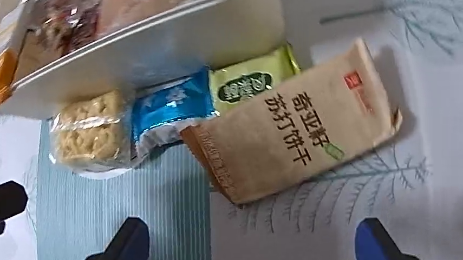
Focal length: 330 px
If this photo were rotated a quarter turn clockwise, which part would the puffed rice cake end up in, top or bottom?
a) bottom
b) top
=> b) top
Pick the item nearer the photo's right edge: the blue packet seen at (173, 107) or the tan cracker pack?
a) the blue packet
b) the tan cracker pack
=> b) the tan cracker pack
To nest the small green packet seen at (250, 80) onto the puffed rice cake, which horizontal direction must the small green packet seen at (250, 80) move as the camera sees it: right or left?
a) left
b) right
=> a) left
A vertical partition drawn in the image halfway between the blue packet seen at (173, 107) and the tan cracker pack splits the picture in two. Which part holds the blue packet seen at (173, 107): right or left?
a) left
b) right
=> a) left
